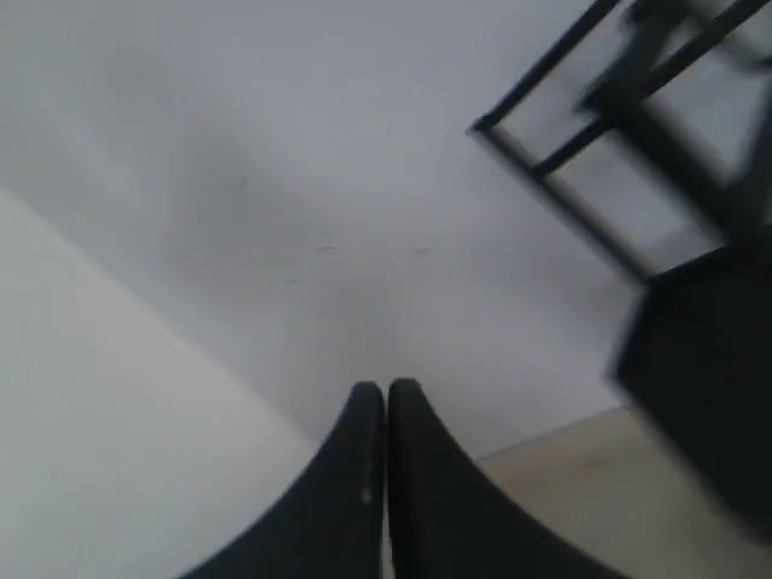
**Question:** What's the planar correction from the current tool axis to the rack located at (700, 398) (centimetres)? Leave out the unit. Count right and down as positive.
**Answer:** 20.4, 14.1

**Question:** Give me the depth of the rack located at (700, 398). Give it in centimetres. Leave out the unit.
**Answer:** 38.2

